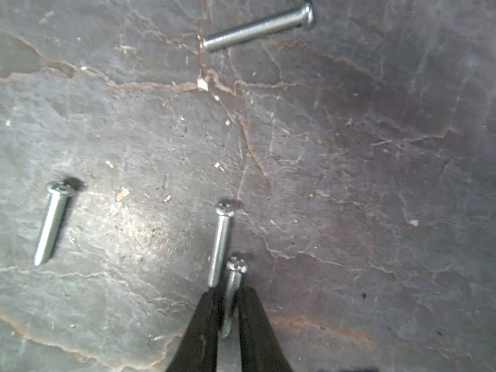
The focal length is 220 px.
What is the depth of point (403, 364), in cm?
10.9
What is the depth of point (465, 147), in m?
0.100
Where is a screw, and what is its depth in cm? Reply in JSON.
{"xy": [296, 18], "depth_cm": 8.7}
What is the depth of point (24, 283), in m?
0.097
